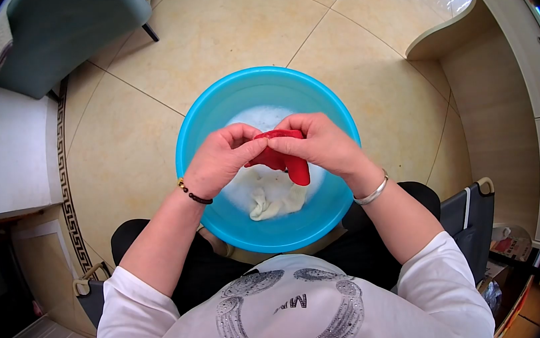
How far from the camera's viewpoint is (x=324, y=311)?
176mm

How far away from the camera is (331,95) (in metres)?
0.381

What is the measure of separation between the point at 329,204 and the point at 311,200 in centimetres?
6.1

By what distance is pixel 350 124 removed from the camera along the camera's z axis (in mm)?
385

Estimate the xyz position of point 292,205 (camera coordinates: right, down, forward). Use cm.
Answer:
(5.3, 8.7, 48.5)

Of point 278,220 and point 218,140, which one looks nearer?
point 218,140

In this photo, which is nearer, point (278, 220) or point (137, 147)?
point (278, 220)

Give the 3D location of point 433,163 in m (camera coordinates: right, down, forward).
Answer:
(0.781, -0.028, 0.757)

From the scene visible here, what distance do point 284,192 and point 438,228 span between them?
0.351 meters

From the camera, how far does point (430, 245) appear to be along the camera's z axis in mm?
208

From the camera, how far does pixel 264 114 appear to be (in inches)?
19.44

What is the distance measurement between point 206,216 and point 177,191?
15.9 centimetres

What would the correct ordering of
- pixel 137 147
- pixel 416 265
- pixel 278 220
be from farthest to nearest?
pixel 137 147, pixel 278 220, pixel 416 265

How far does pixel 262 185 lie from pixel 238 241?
0.540ft

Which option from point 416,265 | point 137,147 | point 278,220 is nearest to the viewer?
point 416,265

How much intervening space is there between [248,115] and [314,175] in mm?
218

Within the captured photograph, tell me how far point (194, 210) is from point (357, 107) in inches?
28.53

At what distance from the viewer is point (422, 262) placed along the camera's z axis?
20.5 cm

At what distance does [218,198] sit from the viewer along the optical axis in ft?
1.526

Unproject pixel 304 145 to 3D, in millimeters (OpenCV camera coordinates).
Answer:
(41, -28, 243)

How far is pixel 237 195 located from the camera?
0.491m

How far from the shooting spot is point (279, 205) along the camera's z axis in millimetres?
484
